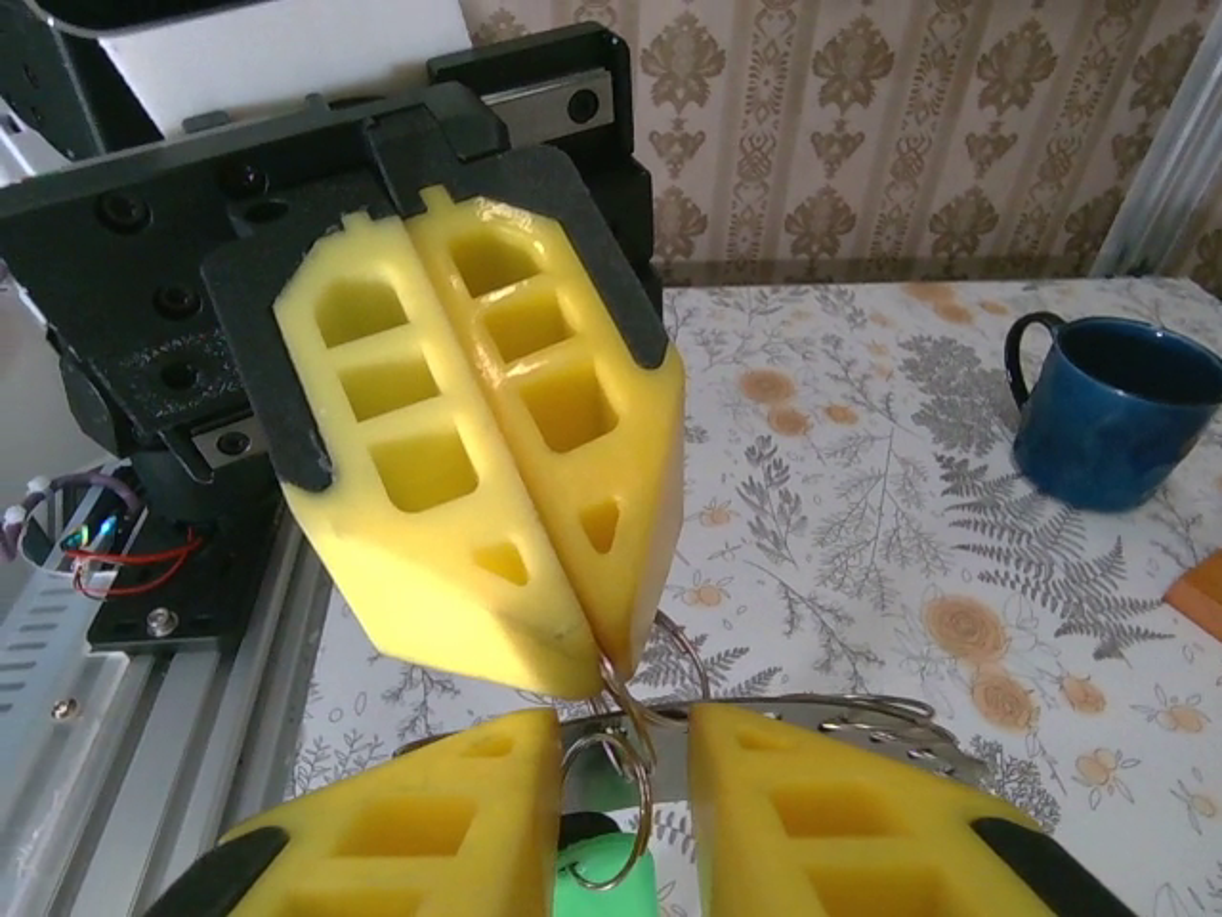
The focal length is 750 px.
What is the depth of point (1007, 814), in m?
0.064
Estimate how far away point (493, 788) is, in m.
0.071
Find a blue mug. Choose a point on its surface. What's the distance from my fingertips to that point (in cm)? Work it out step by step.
Where the fingertips would meet: at (626, 742), depth: about 9.3 cm
Blue mug: at (1127, 396), depth: about 38.3 cm
Forward = object depth - fingertip depth = 38.3 - 9.3 = 29.0 cm
Right of the fingertips: about 26.4 cm
Down from the fingertips: about -6.8 cm
Straight-line distance = sqrt(forward^2 + right^2 + down^2) = sqrt(29.0^2 + 26.4^2 + (-6.8)^2) = 39.8 cm
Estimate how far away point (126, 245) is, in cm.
10.5
